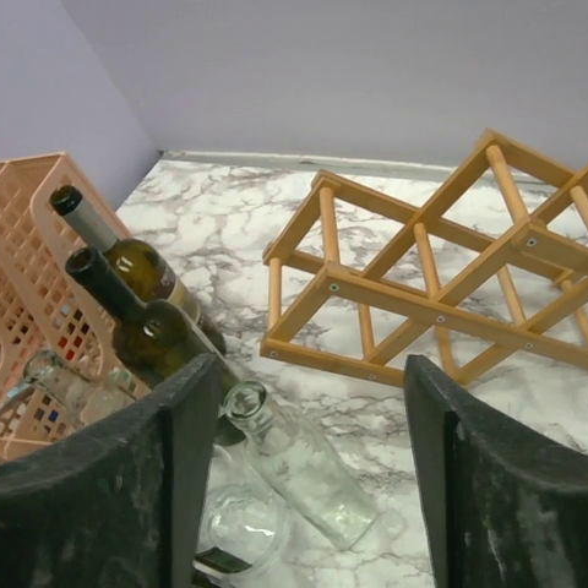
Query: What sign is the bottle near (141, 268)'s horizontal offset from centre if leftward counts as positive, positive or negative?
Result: positive
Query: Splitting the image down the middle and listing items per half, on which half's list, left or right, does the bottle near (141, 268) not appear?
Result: right
